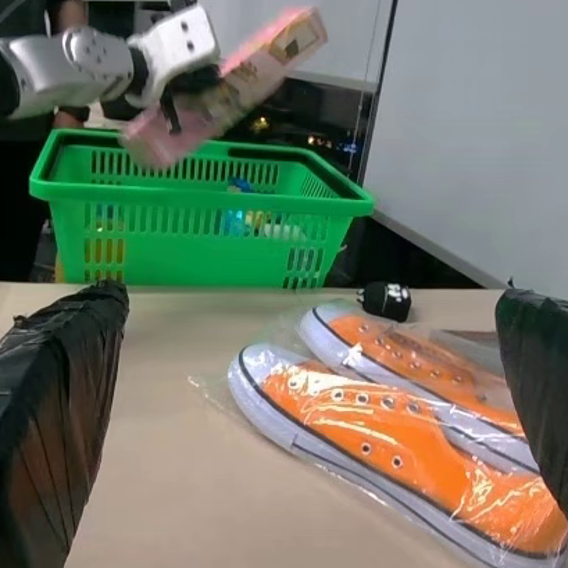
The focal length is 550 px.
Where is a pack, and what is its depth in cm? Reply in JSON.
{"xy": [234, 79], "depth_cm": 48.2}
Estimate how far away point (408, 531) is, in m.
0.342
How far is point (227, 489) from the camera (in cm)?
37.2
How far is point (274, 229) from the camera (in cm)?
67.8
